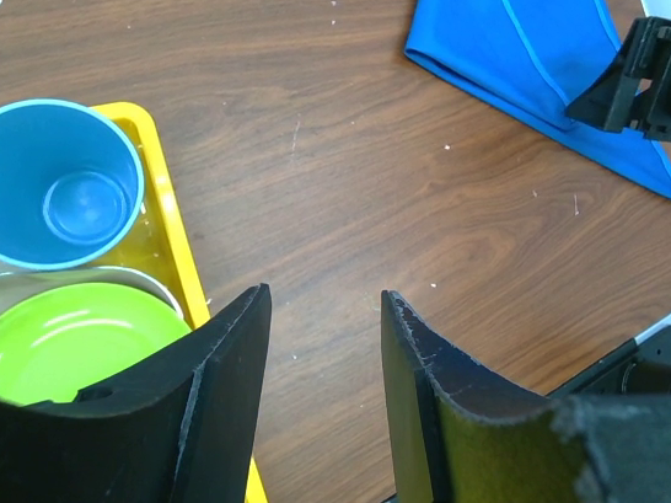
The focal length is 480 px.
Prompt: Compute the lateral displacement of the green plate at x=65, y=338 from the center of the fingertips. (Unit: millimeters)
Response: left: 171 millimeters

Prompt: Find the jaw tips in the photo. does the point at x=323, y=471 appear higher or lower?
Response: lower

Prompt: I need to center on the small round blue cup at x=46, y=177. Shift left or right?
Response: left

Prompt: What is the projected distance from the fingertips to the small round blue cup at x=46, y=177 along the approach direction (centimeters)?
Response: 16.6 centimeters

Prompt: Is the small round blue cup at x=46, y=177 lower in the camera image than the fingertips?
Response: no

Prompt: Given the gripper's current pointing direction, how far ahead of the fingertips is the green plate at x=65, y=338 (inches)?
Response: 2.5 inches

